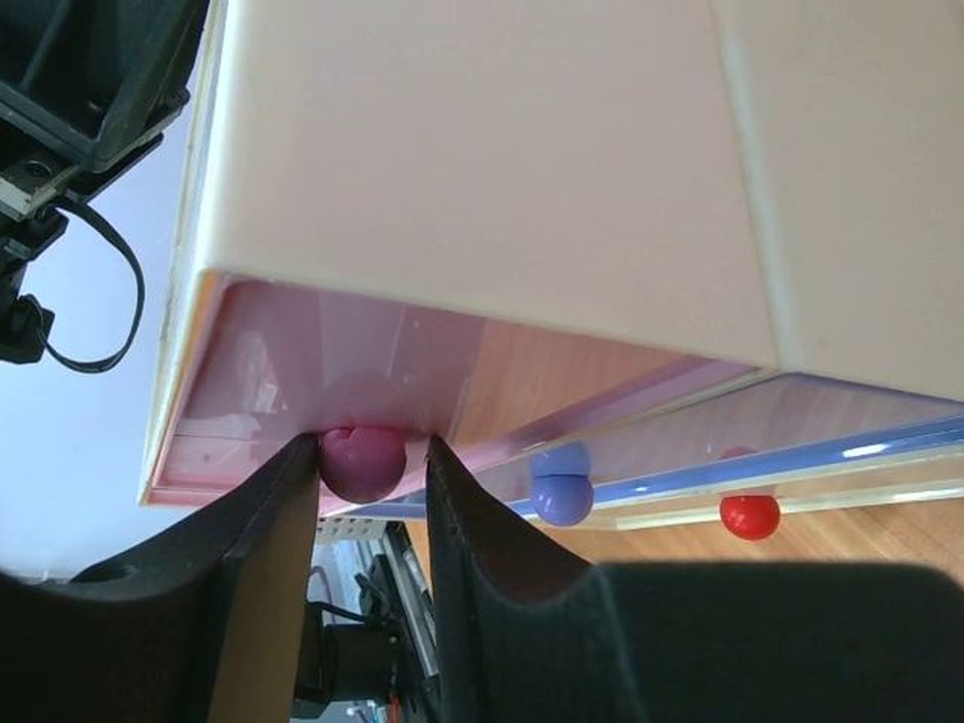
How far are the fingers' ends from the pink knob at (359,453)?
1.7cm
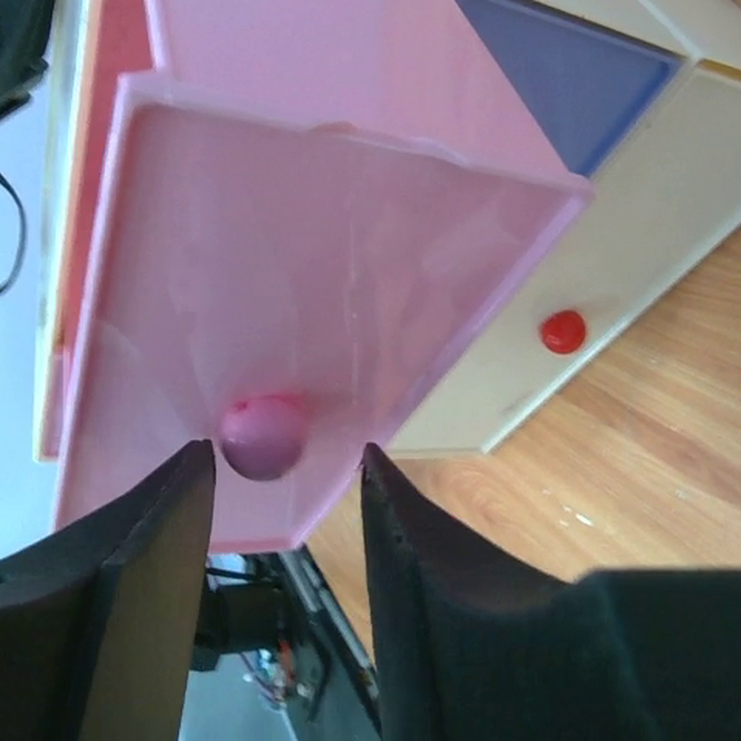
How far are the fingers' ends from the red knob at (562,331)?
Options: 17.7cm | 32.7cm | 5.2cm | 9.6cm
17.7cm
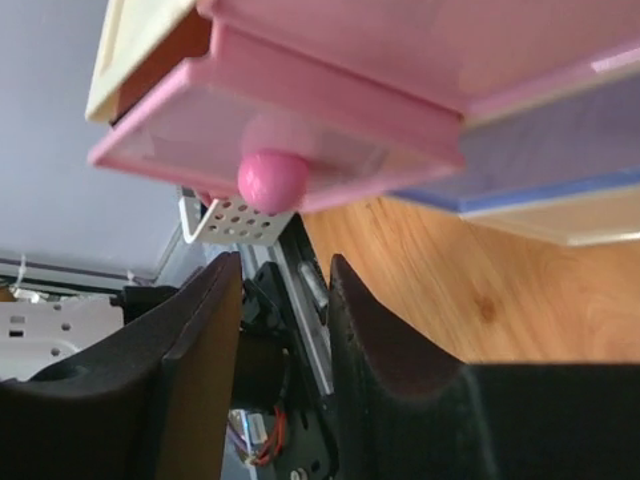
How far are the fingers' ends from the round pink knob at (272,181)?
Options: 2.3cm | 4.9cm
2.3cm
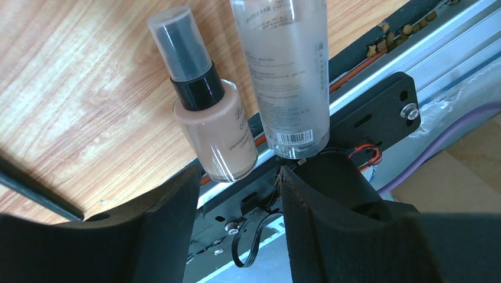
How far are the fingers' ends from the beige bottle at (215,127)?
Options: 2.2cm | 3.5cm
3.5cm
